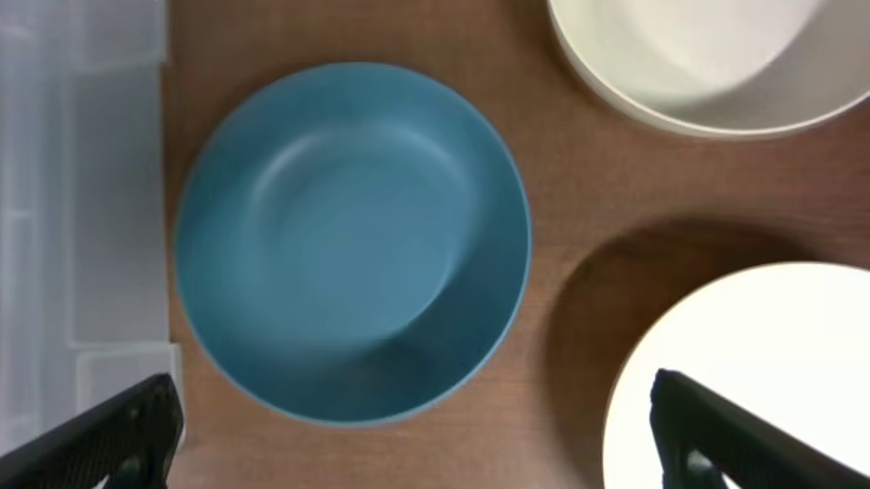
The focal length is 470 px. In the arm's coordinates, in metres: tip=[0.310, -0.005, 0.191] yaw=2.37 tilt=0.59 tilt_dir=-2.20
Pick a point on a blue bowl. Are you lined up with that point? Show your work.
Blue bowl: at (352, 237)
Going straight down, the gripper lands at: (435, 334)
Gap right in the picture ≈ -0.054 m
Gap up in the picture ≈ 0.062 m
Picture right, in the arm's axes = (cos(yaw), sin(yaw)) = (cos(2.37), sin(2.37)) = (-0.717, 0.697)
Picture up, in the arm's axes = (-sin(yaw), cos(yaw)) = (-0.697, -0.717)
Move = gap right × picture right + gap up × picture up = -0.054 × (-0.717, 0.697) + 0.062 × (-0.697, -0.717) = (-0.004, -0.082) m
New position = tip + move = (0.310, -0.005) + (-0.004, -0.082) = (0.306, -0.087) m
Length of the move = √((-0.004)² + (-0.082)²) = 0.082 m
Lined up (within 0.02 m)? 0.082 ≥ 0.02, so no
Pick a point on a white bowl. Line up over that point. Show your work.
White bowl: at (723, 51)
Going straight down, the gripper lands at: (435, 334)
Gap right in the picture ≈ 0.188 m
Gap up in the picture ≈ 0.181 m
Picture right, in the arm's axes = (cos(yaw), sin(yaw)) = (cos(2.37), sin(2.37)) = (-0.717, 0.697)
Picture up, in the arm's axes = (-sin(yaw), cos(yaw)) = (-0.697, -0.717)
Move = gap right × picture right + gap up × picture up = 0.188 × (-0.717, 0.697) + 0.181 × (-0.697, -0.717) = (-0.261, 0.001) m
New position = tip + move = (0.310, -0.005) + (-0.261, 0.001) = (0.049, -0.004) m
Length of the move = √((-0.261)² + 0.001²) = 0.261 m
Lined up already (within 0.02 m)? 0.261 ≥ 0.02, so no
